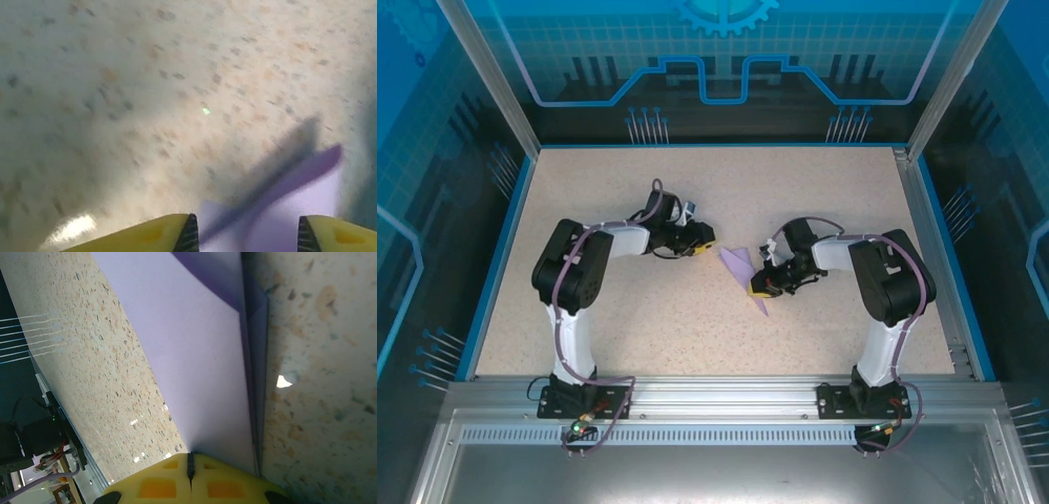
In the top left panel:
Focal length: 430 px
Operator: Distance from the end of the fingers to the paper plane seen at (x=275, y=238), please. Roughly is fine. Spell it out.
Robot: Two inches.
